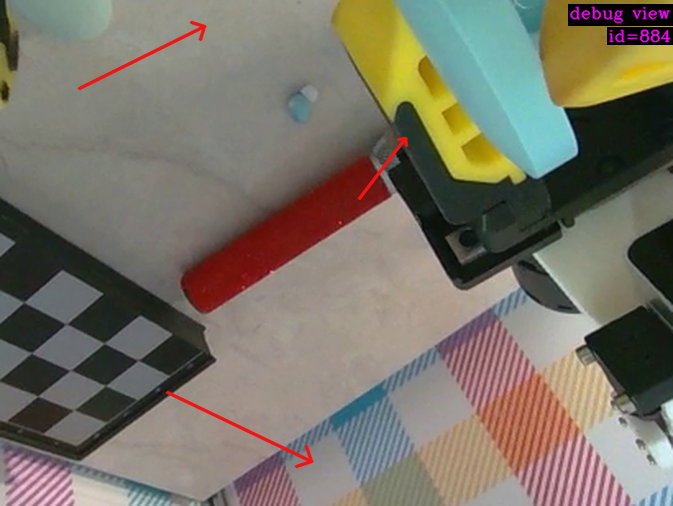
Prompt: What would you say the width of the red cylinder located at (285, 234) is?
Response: 3.9cm.

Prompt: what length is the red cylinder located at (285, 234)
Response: 18.3cm.

